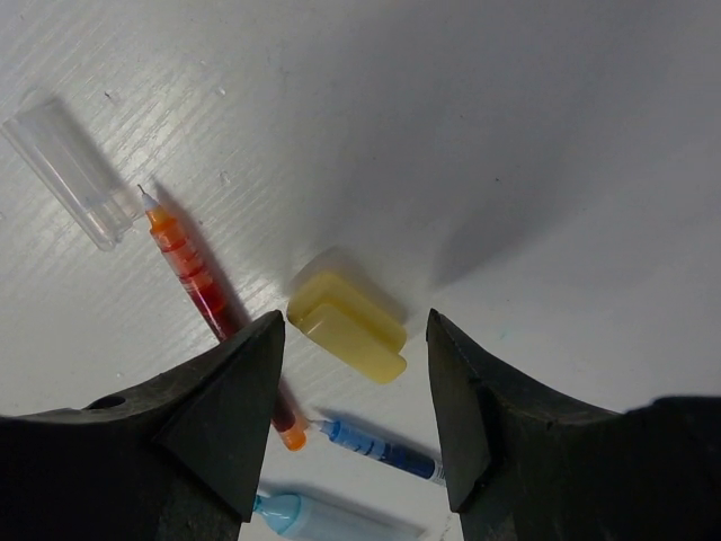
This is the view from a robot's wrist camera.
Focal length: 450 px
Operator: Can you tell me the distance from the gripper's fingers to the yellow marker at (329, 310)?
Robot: 10 mm
